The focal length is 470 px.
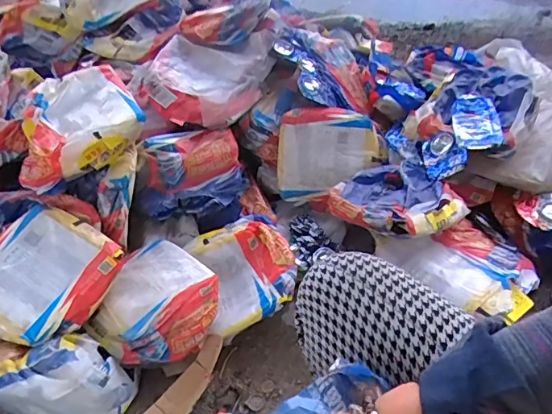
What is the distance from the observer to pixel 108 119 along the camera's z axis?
1.024 metres

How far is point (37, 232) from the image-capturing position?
980 mm

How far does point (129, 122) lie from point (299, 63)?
427mm

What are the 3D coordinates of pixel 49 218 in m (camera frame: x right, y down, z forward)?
(-0.456, 0.024, 0.992)

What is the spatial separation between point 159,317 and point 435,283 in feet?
1.721

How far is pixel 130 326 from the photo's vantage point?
3.086ft

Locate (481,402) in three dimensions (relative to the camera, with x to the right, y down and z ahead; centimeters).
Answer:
(15.1, 14.4, 34.0)

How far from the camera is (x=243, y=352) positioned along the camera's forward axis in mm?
993

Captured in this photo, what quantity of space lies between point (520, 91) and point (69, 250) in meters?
1.034

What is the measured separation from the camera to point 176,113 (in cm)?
114.6

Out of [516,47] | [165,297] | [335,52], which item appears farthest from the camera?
[516,47]

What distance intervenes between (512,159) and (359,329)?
73.2 centimetres

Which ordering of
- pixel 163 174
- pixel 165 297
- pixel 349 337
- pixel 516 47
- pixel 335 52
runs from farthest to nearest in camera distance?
pixel 516 47 → pixel 335 52 → pixel 163 174 → pixel 165 297 → pixel 349 337

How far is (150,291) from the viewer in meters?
0.962

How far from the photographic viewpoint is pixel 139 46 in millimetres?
1266

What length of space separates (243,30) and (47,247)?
2.293 ft

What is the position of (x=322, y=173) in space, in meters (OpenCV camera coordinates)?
(0.109, -0.078, 1.097)

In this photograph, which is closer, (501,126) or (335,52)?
(501,126)

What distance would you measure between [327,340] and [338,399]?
0.071m

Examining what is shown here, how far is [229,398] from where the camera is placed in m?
0.913

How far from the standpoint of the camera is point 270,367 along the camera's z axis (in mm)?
944

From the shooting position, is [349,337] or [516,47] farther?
[516,47]

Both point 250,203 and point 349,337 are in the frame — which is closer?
point 349,337
